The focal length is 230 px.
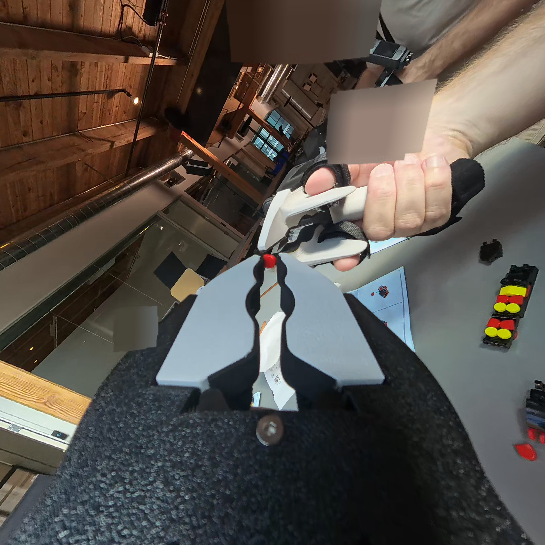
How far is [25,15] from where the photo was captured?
203.6 cm

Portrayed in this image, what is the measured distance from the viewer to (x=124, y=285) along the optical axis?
3.93 meters

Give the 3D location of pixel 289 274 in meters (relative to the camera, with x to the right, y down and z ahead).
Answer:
(0.008, 0.001, 0.107)

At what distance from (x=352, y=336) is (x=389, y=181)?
13.2 cm

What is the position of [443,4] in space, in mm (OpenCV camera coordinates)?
(449, -703, 601)

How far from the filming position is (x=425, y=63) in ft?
1.96

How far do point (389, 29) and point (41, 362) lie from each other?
4342 mm

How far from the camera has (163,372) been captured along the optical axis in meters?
0.06

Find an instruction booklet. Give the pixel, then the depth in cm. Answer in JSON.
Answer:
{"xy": [392, 301], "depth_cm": 30.9}

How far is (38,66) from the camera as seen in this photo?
2.38m

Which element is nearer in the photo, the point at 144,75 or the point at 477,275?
the point at 477,275

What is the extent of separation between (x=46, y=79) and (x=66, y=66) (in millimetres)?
282

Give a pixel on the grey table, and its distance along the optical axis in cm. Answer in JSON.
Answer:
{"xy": [460, 392], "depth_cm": 19.1}

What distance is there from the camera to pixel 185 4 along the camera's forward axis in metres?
3.49

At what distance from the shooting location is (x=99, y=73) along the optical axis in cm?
301.6

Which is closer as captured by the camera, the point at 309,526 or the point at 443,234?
the point at 309,526

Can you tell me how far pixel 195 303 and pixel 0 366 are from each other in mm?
2690

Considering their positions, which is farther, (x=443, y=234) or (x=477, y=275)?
(x=443, y=234)

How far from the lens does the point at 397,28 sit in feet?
2.33
